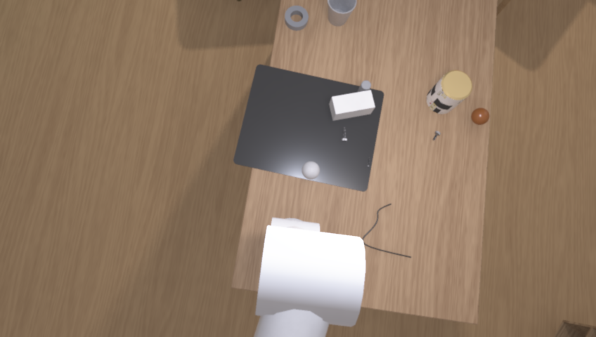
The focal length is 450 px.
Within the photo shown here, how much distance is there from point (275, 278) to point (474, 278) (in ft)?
2.606

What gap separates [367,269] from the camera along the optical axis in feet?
3.448

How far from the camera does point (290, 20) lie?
1.147m

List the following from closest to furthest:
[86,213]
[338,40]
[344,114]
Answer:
[344,114]
[338,40]
[86,213]

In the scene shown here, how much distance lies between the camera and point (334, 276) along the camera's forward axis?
1.377ft

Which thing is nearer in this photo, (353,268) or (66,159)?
(353,268)

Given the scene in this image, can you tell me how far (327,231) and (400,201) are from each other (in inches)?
7.57

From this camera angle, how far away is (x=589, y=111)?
2084 mm

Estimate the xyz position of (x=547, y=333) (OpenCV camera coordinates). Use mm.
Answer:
(1036, 686, 1869)

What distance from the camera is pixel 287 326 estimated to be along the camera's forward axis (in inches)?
16.67

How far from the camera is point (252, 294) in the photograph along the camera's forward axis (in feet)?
6.001

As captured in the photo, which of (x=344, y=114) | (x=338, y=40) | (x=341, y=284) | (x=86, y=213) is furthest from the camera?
(x=86, y=213)

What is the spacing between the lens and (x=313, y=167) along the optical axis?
1.047 m

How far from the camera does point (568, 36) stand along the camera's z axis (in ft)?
7.079

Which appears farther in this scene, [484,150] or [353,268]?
[484,150]

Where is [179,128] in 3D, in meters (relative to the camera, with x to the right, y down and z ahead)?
(-0.512, -0.172, 1.950)

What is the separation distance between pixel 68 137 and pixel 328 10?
1.341 metres

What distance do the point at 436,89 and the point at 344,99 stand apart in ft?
0.725

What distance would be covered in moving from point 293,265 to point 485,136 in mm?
876

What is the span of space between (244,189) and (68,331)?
34.52 inches

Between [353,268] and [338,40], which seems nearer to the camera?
[353,268]

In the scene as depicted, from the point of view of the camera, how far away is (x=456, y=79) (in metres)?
1.042

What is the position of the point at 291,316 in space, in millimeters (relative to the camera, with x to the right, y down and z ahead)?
(-6, 139, 424)
